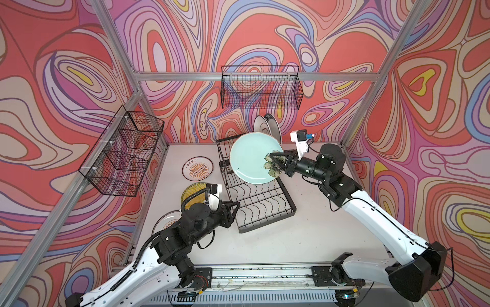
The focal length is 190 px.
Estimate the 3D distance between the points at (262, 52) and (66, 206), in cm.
92.8
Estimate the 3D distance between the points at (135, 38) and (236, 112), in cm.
56.5
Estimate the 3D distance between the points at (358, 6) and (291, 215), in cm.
91.1
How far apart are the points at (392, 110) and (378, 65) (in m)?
0.224
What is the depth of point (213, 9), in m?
0.739
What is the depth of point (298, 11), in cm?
75.4
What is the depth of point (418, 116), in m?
0.720
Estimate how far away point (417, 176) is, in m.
0.729
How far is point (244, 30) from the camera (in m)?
0.790
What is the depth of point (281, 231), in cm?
87.5
